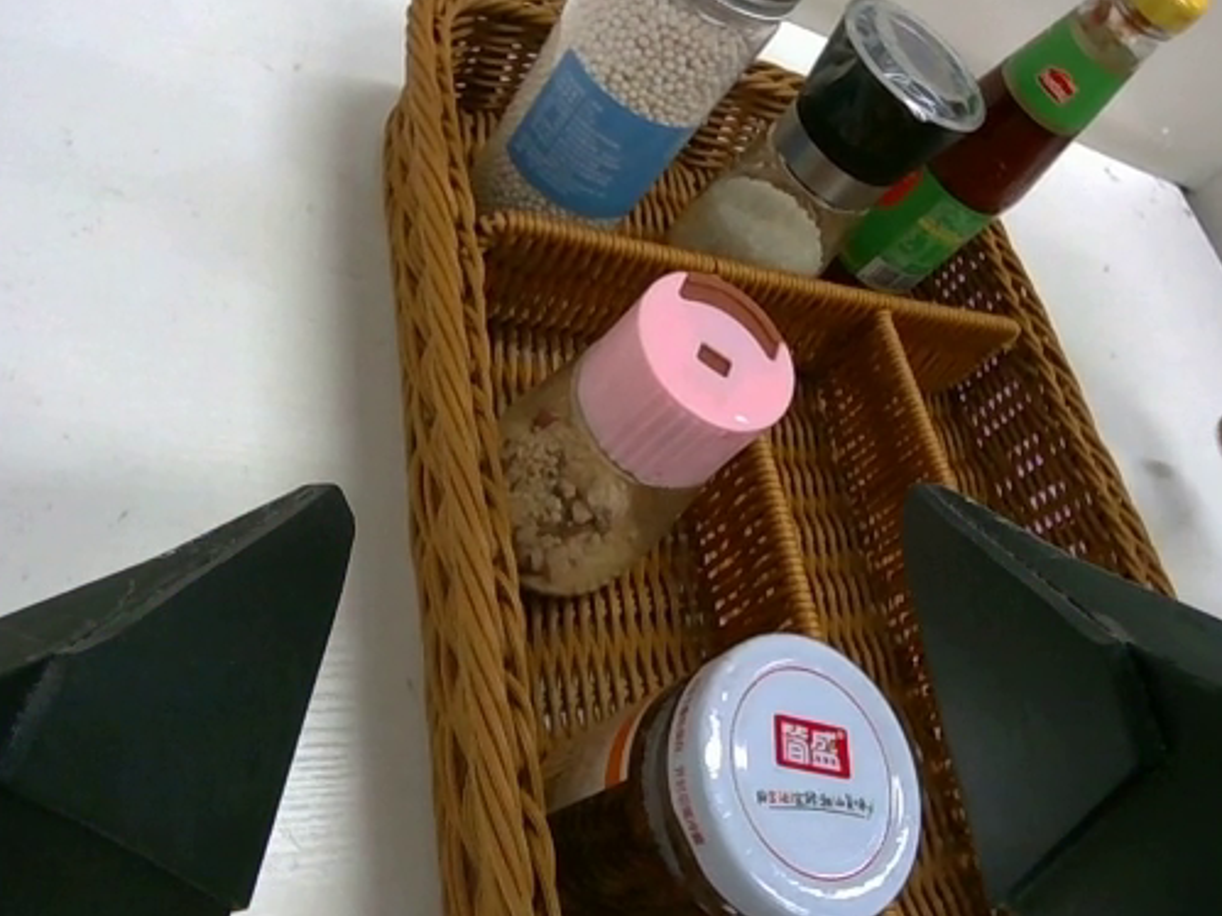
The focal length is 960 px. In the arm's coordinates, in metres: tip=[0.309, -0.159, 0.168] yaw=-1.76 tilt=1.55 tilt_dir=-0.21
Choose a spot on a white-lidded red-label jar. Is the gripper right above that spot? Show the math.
White-lidded red-label jar: pixel (743, 814)
Spot straight below the gripper: (349, 769)
Gap right in the picture ~ 0.057 m
Gap up in the picture ~ -0.027 m
Picture right, in the arm's axes = (cos(yaw), sin(yaw)) = (cos(-1.76), sin(-1.76)) = (-0.188, -0.982)
Picture up, in the arm's axes = (-sin(yaw), cos(yaw)) = (0.982, -0.188)
Move = gap right * picture right + gap up * picture up = 0.057 * (-0.188, -0.982) + (-0.027) * (0.982, -0.188) = (-0.037, -0.051) m
Goal = tip + move = (0.309, -0.159) + (-0.037, -0.051) = (0.272, -0.210) m
Length of the move = sqrt((-0.037)**2 + (-0.051)**2) = 0.063 m
Lined up (within 0.02 m)? 0.063 >= 0.02, so no
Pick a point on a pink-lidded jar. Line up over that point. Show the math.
Pink-lidded jar: pixel (611, 446)
Spot straight below the gripper: (349, 769)
Gap right in the picture ~ 0.031 m
Gap up in the picture ~ 0.062 m
Picture right, in the arm's axes = (cos(yaw), sin(yaw)) = (cos(-1.76), sin(-1.76)) = (-0.188, -0.982)
Picture up, in the arm's axes = (-sin(yaw), cos(yaw)) = (0.982, -0.188)
Move = gap right * picture right + gap up * picture up = 0.031 * (-0.188, -0.982) + 0.062 * (0.982, -0.188) = (0.055, -0.042) m
Goal = tip + move = (0.309, -0.159) + (0.055, -0.042) = (0.364, -0.201) m
Length of the move = sqrt(0.055**2 + (-0.042)**2) = 0.069 m
Lined up already (within 0.02 m)? 0.069 >= 0.02, so no
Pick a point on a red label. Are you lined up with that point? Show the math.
Red label: pixel (811, 748)
Spot straight below the gripper: (349, 769)
Gap right in the picture ~ 0.076 m
Gap up in the picture ~ -0.011 m, after correcting for the viewing angle (in raw pixels, the point is above the landing spot)
Picture right, in the arm's axes = (cos(yaw), sin(yaw)) = (cos(-1.76), sin(-1.76)) = (-0.188, -0.982)
Picture up, in the arm's axes = (-sin(yaw), cos(yaw)) = (0.982, -0.188)
Move = gap right * picture right + gap up * picture up = 0.076 * (-0.188, -0.982) + (-0.011) * (0.982, -0.188) = (-0.025, -0.073) m
Goal = tip + move = (0.309, -0.159) + (-0.025, -0.073) = (0.284, -0.232) m
Length of the move = sqrt((-0.025)**2 + (-0.073)**2) = 0.077 m
Lined up (within 0.02 m)? 0.077 >= 0.02, so no
